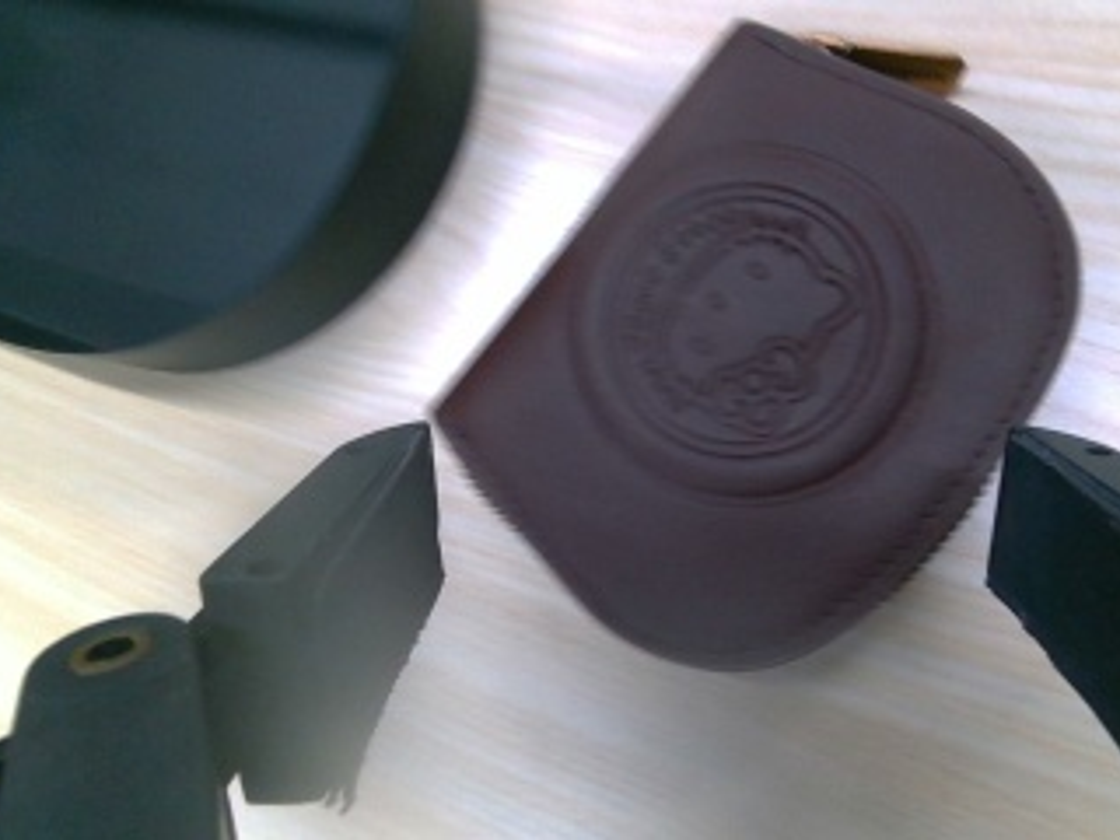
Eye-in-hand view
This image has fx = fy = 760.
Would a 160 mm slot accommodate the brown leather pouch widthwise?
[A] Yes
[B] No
A
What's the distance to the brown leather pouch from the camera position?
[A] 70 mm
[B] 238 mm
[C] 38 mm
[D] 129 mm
D
